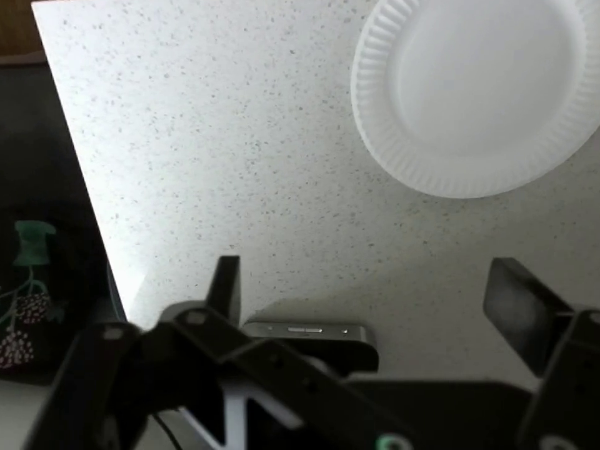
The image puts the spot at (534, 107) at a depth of 42.2 centimeters.
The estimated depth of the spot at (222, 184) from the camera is 47.1 centimeters.
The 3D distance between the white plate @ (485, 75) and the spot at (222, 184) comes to 26.6 centimeters.
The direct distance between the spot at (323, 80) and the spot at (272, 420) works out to 37.3 centimeters.
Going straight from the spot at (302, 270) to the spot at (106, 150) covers 24.5 centimeters.
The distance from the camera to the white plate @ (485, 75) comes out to 41.0 centimeters.
